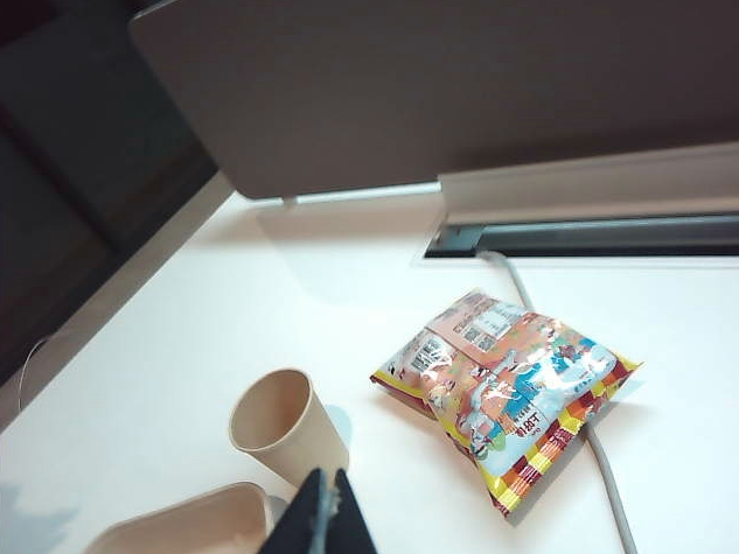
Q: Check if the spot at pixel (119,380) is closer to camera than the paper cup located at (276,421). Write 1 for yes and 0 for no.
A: 0
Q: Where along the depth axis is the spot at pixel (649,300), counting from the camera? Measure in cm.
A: 46.4 centimetres.
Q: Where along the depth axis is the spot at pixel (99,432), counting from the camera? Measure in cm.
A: 64.0 centimetres.
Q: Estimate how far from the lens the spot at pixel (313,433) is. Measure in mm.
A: 411 millimetres.
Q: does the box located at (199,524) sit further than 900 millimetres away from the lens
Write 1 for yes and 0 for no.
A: 0
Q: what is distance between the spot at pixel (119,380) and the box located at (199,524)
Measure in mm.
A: 325 millimetres.
